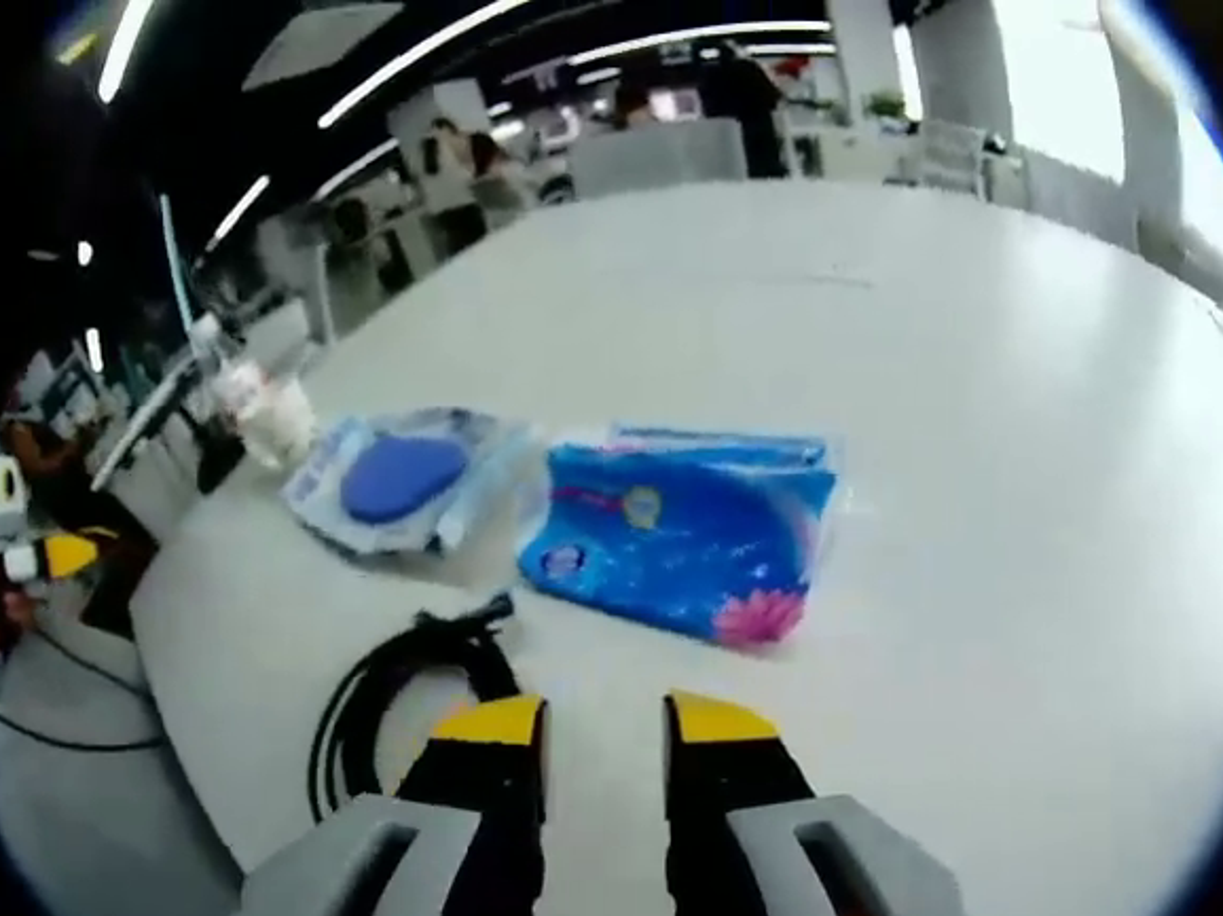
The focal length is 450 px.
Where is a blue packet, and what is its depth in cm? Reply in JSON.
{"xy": [684, 540], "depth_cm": 19.0}
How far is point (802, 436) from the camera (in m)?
0.217
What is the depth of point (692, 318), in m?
0.339
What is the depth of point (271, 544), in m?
0.297
